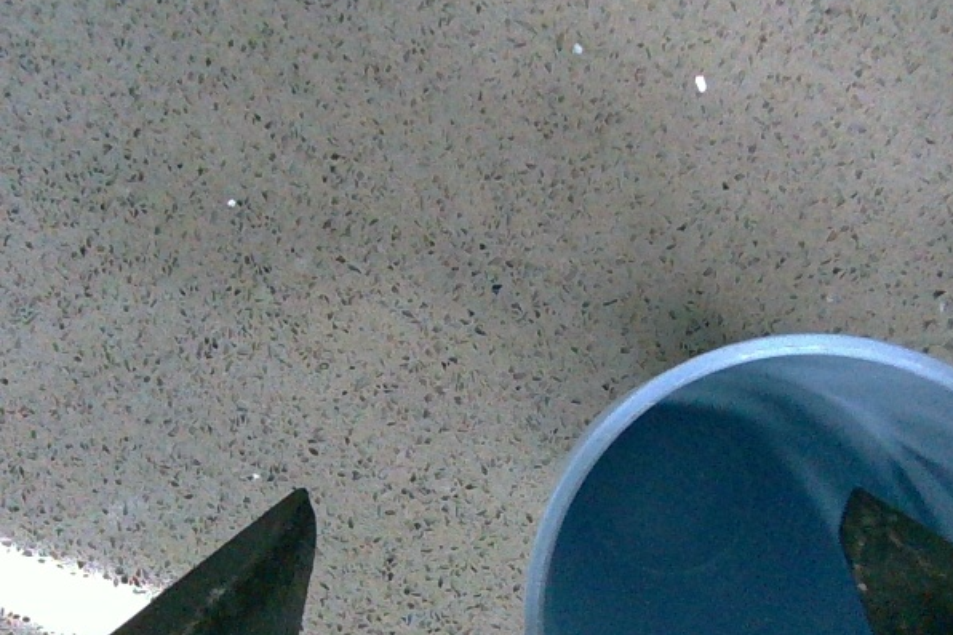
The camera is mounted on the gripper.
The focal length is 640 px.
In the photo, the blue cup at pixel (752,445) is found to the right of the gripper.
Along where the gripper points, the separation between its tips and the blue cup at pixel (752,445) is 7.3 centimetres.
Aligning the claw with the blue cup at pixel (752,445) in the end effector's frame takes 6.1 centimetres right and 4.0 centimetres down.
